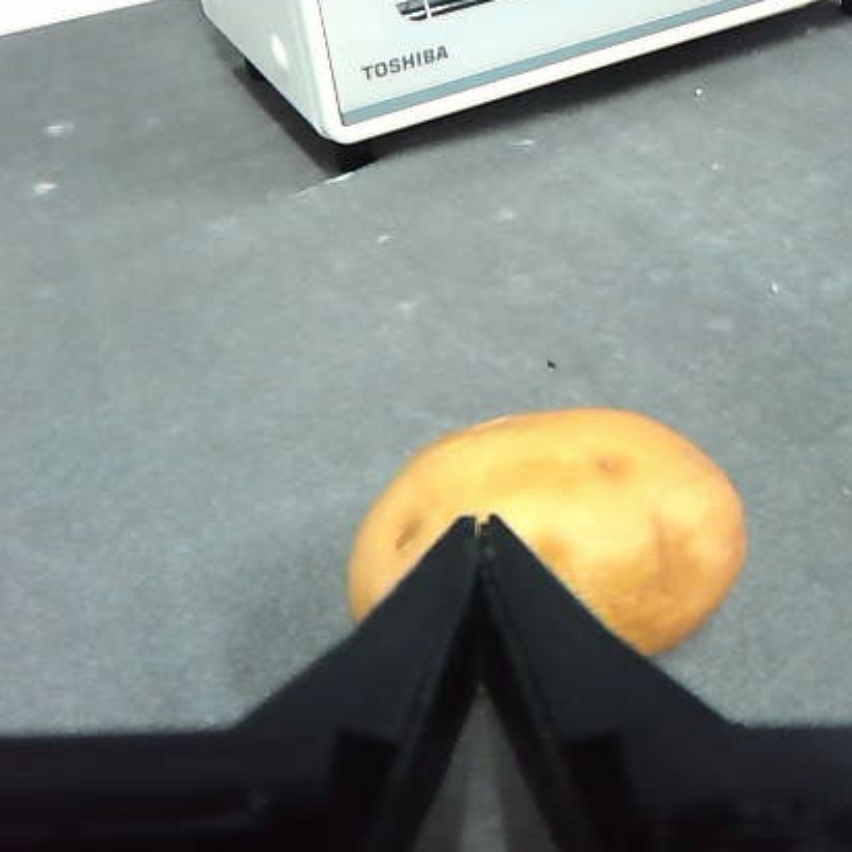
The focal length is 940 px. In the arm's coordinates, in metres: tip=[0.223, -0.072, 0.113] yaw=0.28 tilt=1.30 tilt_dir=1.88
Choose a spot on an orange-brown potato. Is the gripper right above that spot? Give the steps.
Orange-brown potato: at (556, 519)
Spot straight below the gripper: below the image
Gap right in the image: about 0.011 m
Gap up in the image: about 0.055 m
Image right, in the arm's axes = (cos(yaw), sin(yaw)) = (cos(0.28), sin(0.28)) = (0.961, 0.276)
Image up, in the arm's axes = (-sin(yaw), cos(yaw)) = (-0.276, 0.961)
Move = gap right * image right + gap up * image up = 0.011 * (0.961, 0.276) + 0.055 * (-0.276, 0.961) = (-0.005, 0.056) m
Target = tip + move = (0.223, -0.072) + (-0.005, 0.056) = (0.218, -0.016) m
Distance to move = sqrt((-0.005)^2 + 0.056^2) = 0.056 m
Lined up (within 0.02 m)? 0.056 >= 0.02, so no
